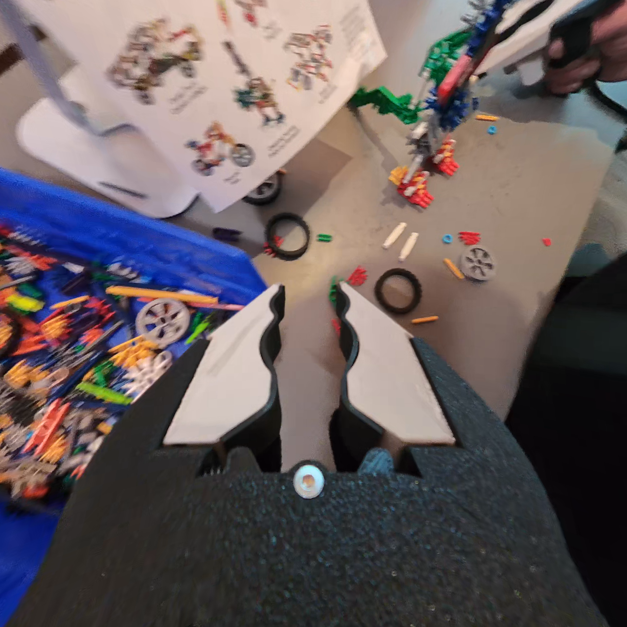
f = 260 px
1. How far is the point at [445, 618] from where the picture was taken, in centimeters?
around 4 cm
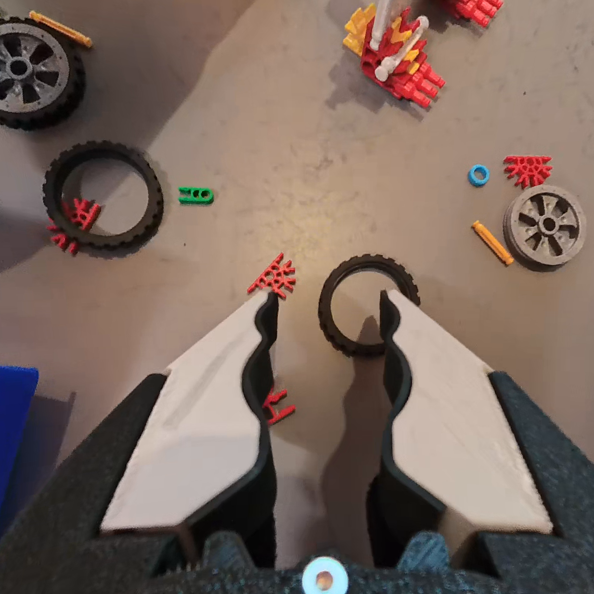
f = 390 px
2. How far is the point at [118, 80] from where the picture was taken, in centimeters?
around 19 cm
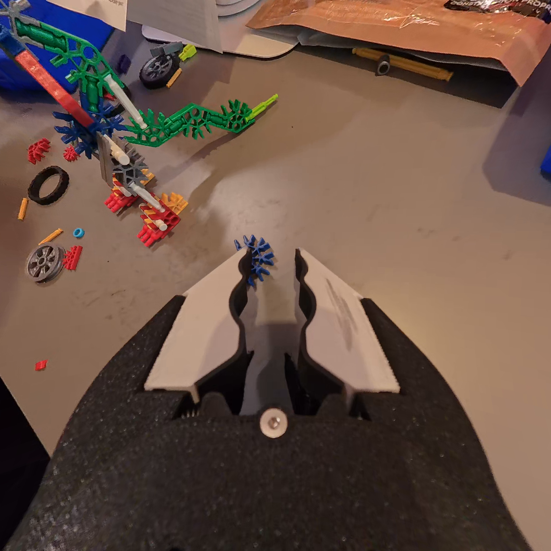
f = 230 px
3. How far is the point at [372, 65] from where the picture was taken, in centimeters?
around 20 cm
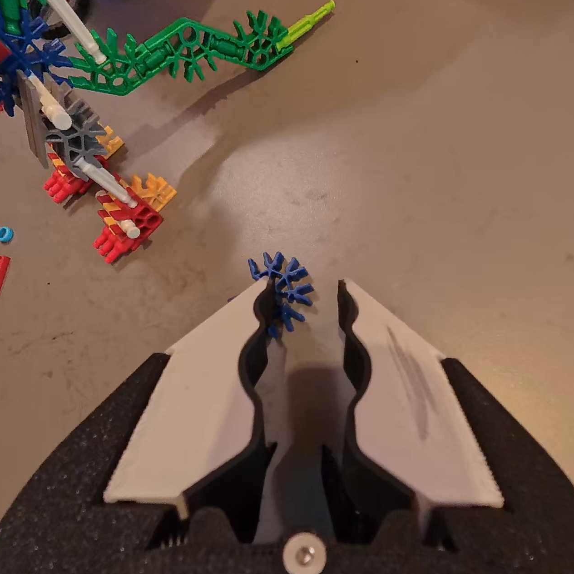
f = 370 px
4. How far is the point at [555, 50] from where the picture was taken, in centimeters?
around 16 cm
